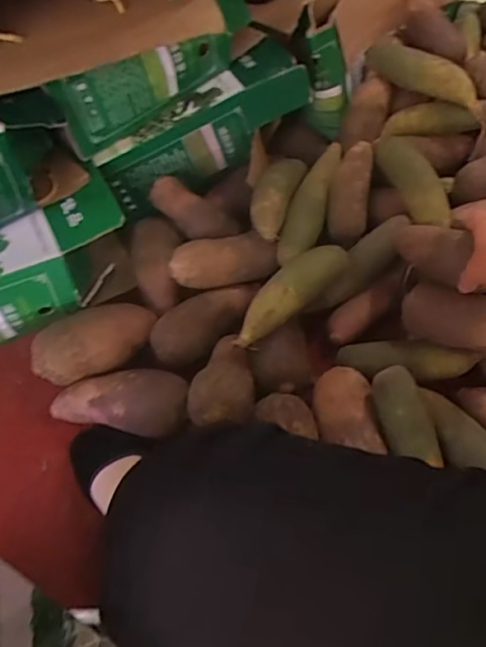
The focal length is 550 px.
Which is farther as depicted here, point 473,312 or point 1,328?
point 1,328

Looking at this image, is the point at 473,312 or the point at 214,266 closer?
the point at 473,312

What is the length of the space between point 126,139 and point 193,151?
0.100m

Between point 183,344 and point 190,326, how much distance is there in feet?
0.086

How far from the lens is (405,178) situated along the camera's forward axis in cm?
77.3

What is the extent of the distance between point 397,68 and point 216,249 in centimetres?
41.4

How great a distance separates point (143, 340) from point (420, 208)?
42.7 cm

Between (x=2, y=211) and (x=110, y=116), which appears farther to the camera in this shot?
(x=110, y=116)

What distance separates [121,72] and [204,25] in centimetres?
12.9

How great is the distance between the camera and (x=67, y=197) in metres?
0.754

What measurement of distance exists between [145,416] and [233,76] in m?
0.520

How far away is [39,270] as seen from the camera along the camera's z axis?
0.704 meters

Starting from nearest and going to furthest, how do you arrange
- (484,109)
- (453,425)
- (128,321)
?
(453,425) < (128,321) < (484,109)

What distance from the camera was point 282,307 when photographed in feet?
2.284

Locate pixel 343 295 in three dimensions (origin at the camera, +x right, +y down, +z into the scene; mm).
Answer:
(141, -40, 766)

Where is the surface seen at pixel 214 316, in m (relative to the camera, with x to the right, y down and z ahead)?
(-0.038, -0.010, 0.749)

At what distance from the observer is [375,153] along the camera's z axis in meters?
0.807

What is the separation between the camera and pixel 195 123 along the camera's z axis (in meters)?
0.805

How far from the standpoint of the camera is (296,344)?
708 mm

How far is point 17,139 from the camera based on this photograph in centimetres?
71.3

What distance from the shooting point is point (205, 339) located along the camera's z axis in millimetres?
734

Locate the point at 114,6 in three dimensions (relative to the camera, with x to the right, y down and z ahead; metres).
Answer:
(-0.165, -0.410, 0.711)

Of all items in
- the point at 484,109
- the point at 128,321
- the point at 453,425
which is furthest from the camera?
the point at 484,109
